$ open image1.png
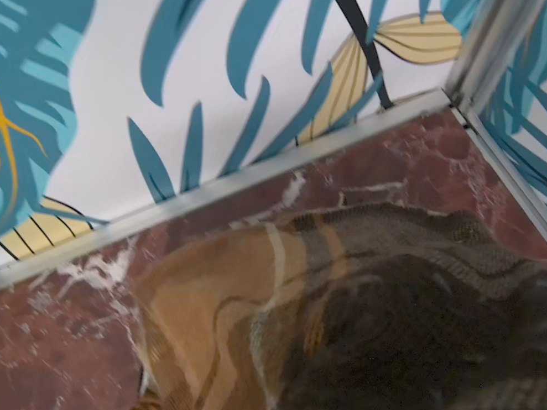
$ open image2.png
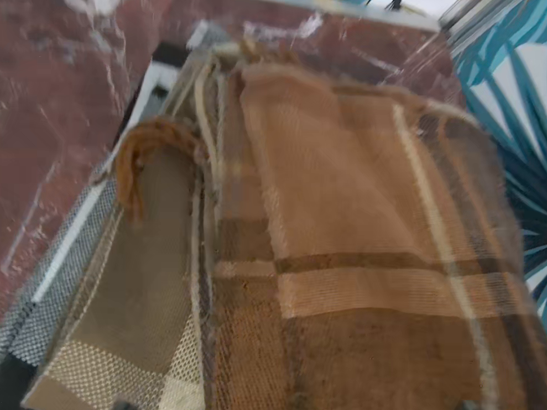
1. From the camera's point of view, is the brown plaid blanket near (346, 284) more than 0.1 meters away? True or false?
True.
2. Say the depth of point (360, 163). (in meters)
Around 0.234 meters.
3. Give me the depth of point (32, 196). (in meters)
Around 0.230 meters.
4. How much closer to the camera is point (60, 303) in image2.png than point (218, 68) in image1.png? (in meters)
0.093 meters.
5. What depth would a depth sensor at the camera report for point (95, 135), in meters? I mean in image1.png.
Around 0.300 meters.
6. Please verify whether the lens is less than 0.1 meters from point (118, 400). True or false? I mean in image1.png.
False.
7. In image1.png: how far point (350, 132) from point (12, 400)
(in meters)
Around 0.375 meters.
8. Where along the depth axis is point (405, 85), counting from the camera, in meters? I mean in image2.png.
Around 0.388 meters.
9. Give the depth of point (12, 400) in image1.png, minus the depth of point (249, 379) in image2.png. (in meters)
0.124 meters.
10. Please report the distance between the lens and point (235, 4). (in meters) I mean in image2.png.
Around 0.329 meters.
